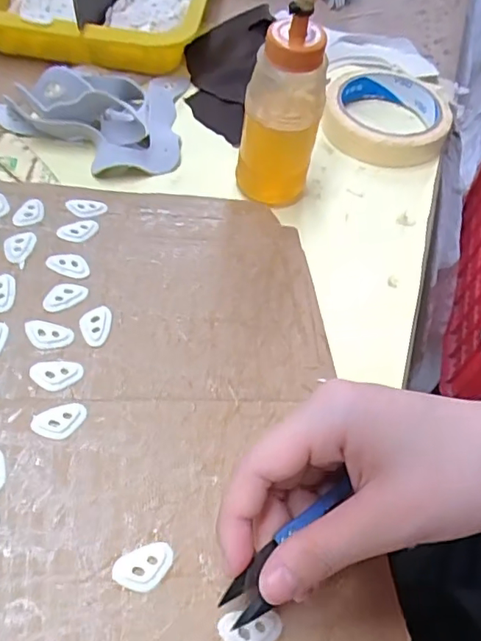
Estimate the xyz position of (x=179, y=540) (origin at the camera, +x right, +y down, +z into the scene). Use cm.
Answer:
(-2.7, 9.8, 23.6)

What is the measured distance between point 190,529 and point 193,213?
0.684 ft

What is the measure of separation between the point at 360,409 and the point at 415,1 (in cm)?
54.4

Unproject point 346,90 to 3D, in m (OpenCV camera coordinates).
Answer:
(0.087, -0.189, 0.459)

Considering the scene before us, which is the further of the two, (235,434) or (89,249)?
(89,249)

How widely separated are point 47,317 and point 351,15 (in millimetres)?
466

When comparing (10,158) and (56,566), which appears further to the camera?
(10,158)

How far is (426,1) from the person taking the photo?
0.59 metres

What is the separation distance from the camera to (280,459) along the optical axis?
0.669ft

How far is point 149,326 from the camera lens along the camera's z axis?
0.989 feet

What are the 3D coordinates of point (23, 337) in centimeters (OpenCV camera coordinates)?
(-11.5, 0.9, 28.0)

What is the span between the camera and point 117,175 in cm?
38.7

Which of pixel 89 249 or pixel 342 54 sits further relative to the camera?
pixel 342 54

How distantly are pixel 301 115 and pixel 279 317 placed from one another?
0.407ft

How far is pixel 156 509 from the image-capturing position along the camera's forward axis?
0.24 meters

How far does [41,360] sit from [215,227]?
0.490ft

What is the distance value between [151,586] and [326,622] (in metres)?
0.08

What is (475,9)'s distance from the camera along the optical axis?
2.342ft

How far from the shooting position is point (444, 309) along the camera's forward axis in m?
0.79

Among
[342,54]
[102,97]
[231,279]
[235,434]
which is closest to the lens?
[235,434]

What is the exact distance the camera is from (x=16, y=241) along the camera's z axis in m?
0.31

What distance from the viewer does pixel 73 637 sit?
20.6 centimetres

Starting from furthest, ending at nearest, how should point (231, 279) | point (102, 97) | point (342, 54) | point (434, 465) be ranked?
point (342, 54) > point (102, 97) > point (231, 279) > point (434, 465)
